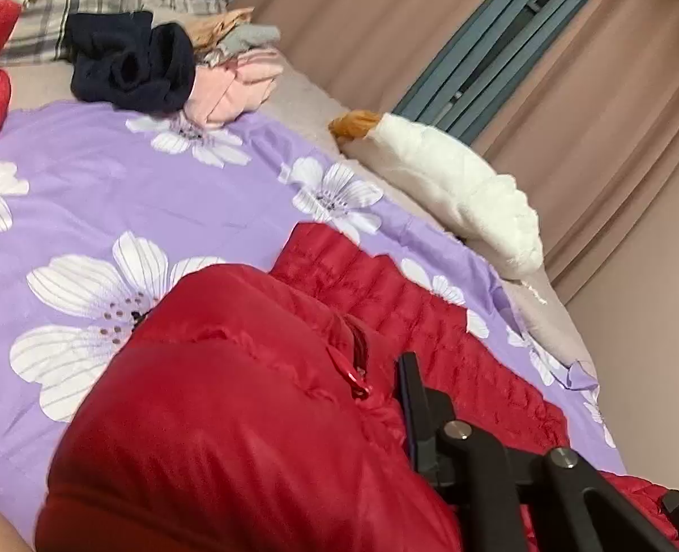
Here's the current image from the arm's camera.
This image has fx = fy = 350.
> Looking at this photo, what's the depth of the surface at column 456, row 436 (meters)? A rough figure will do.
Approximately 0.07 m
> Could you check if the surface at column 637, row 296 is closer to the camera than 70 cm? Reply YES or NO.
NO
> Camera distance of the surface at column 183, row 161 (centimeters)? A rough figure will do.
Approximately 48 cm
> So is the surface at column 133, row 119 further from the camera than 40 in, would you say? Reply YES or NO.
NO
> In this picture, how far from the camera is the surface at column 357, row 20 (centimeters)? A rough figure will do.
Approximately 118 cm
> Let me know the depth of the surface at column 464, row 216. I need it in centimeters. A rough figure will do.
Approximately 72 cm
